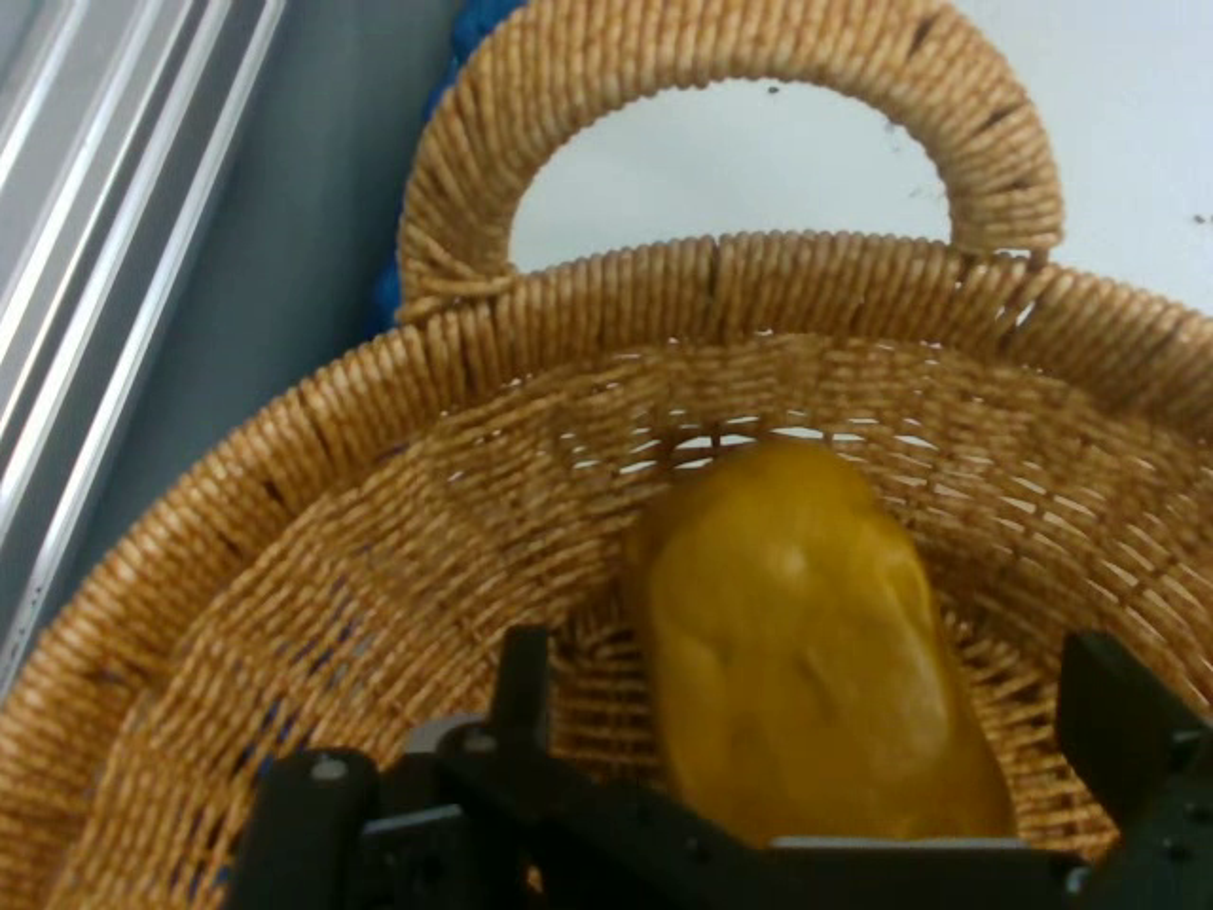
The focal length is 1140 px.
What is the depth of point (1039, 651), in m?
0.228
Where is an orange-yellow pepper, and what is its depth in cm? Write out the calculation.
Pixel: (808, 643)
Endpoints: (654, 726), (941, 617)
Size in pixels = √((941 − 654)² + (726 − 617)²) = 307 px
Physical size ≈ 5.0 cm
Depth = focal length × physical size ÷ size in pixels = 1140 × 5.0 ÷ 307 = 18.6 cm
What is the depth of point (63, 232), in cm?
34.7
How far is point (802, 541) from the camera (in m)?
0.189
